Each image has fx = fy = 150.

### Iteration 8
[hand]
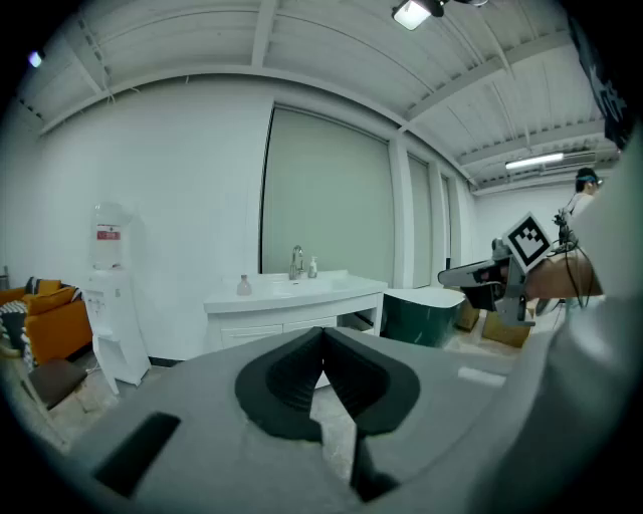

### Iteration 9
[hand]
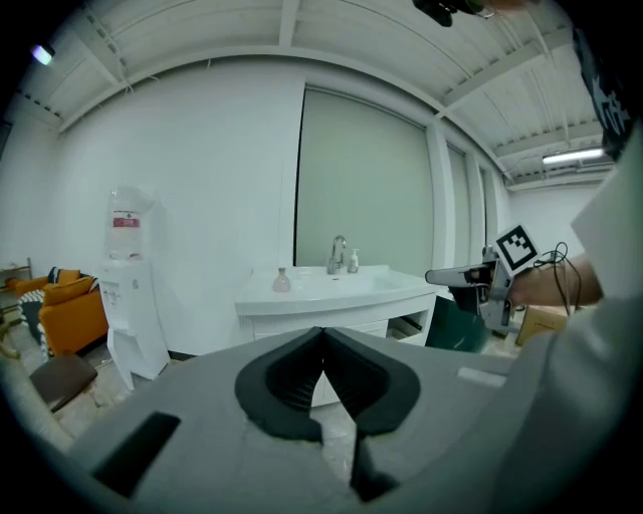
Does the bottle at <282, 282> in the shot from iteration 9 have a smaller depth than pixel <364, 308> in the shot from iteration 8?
yes

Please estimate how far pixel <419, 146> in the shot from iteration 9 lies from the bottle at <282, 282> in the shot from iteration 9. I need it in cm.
221.9 centimeters

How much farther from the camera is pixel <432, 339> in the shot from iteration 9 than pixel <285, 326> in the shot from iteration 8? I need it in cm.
28.2 centimeters

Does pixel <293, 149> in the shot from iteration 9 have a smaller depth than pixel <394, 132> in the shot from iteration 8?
yes

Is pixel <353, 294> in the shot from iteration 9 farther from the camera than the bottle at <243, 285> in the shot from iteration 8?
no

